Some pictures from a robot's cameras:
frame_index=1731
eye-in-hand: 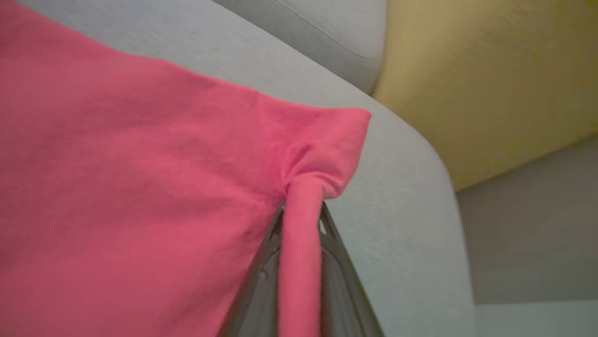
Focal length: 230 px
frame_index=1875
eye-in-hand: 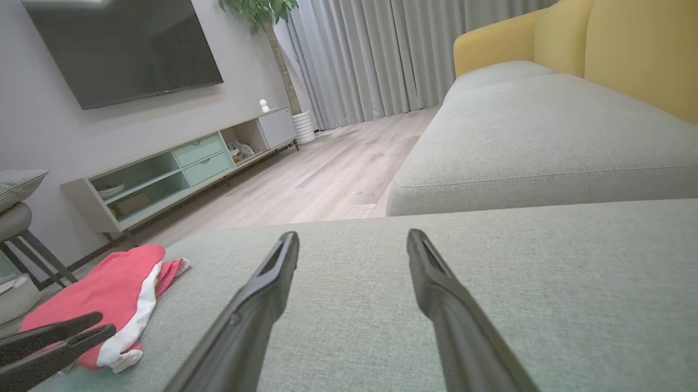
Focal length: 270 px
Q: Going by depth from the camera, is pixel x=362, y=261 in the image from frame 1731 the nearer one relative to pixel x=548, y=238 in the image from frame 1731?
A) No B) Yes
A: B) Yes
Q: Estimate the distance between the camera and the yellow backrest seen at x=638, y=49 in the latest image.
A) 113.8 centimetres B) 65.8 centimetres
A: B) 65.8 centimetres
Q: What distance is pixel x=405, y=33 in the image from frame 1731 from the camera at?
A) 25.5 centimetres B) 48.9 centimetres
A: B) 48.9 centimetres
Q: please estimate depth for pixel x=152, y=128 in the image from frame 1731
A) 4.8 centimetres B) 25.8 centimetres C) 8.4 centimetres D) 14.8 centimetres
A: D) 14.8 centimetres
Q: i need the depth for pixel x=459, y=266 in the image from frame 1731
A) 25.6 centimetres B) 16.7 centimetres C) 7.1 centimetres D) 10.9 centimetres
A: A) 25.6 centimetres
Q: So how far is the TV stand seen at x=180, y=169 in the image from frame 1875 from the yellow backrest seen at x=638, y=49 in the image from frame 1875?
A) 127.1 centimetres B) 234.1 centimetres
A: B) 234.1 centimetres
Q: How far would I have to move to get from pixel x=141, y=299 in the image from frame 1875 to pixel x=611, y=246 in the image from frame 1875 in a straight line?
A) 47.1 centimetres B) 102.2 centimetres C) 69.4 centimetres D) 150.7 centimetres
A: A) 47.1 centimetres
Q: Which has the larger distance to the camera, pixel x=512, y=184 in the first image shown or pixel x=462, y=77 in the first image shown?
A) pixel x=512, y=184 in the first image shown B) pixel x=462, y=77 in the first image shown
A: A) pixel x=512, y=184 in the first image shown
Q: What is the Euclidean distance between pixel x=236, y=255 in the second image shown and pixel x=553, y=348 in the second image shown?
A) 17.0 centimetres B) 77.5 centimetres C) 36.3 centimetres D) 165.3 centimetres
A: C) 36.3 centimetres
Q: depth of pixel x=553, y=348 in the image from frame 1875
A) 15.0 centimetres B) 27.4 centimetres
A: A) 15.0 centimetres
